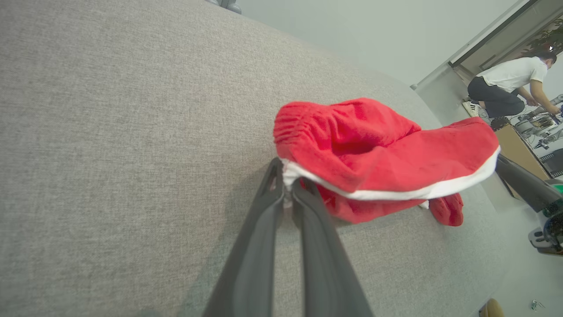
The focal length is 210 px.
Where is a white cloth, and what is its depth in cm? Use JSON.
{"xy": [513, 74], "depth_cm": 205.8}
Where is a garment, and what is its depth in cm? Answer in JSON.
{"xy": [503, 102], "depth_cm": 221.2}
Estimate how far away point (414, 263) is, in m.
0.228
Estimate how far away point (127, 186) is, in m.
0.131
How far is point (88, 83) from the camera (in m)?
0.149
